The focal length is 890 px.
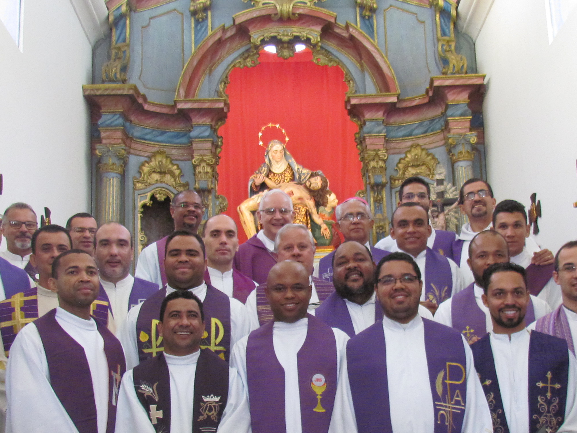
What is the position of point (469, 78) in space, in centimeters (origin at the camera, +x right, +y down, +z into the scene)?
(188, -142, 931)

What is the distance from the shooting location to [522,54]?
7.99 m

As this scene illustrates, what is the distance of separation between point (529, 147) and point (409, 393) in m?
4.79

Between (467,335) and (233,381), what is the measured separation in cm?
125

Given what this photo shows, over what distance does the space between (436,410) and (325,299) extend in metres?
1.14

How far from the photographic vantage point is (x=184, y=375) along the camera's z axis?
3.56 meters

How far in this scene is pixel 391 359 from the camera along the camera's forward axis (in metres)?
3.50

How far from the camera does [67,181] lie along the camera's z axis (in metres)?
8.49

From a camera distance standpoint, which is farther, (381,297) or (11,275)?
(11,275)

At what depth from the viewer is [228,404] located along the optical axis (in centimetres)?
351

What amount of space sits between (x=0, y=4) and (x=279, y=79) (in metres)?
4.43

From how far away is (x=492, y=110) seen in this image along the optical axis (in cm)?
919

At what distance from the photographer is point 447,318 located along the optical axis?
4.43 m

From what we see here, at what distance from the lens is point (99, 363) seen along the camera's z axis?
3.62m

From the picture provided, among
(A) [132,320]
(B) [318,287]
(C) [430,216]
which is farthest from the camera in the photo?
(C) [430,216]

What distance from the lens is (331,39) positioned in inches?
394

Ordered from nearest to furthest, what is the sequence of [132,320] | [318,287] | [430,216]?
1. [132,320]
2. [318,287]
3. [430,216]

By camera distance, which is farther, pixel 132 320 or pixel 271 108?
pixel 271 108

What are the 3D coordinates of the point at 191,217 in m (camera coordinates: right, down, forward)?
(-0.68, 0.01, 6.32)

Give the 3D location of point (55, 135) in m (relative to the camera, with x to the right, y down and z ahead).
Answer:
(-2.06, -0.71, 8.06)

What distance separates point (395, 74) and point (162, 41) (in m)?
2.58

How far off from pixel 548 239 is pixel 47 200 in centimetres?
419

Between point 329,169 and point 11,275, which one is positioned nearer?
point 11,275
